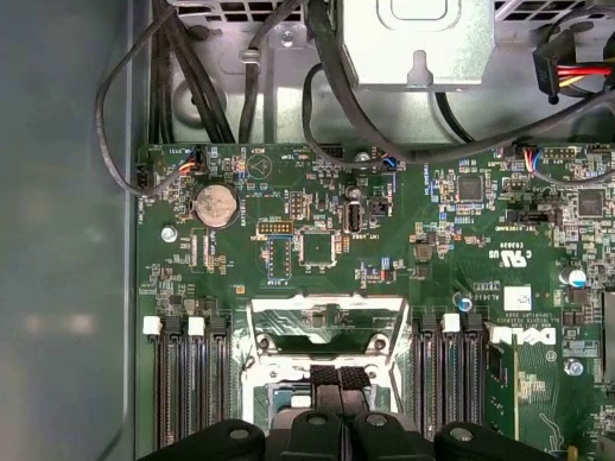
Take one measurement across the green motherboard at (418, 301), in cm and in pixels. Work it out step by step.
Physical size: about 22.5 cm
Opposite edges: (137, 300), (602, 302)
Apparent size = sqrt((602 - 137)^2 + (302 - 300)^2) = 465 px
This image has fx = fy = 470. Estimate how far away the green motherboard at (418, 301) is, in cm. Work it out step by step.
Depth = focal length * physical size / apparent size = 470 * 22.5 / 465 = 22.7 cm
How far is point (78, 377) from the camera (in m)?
0.176
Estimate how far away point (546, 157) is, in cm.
22.7
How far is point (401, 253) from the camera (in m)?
0.227
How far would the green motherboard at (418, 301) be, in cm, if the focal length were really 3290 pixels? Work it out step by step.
Depth = focal length * physical size / apparent size = 3290 * 22.5 / 465 = 159.2 cm
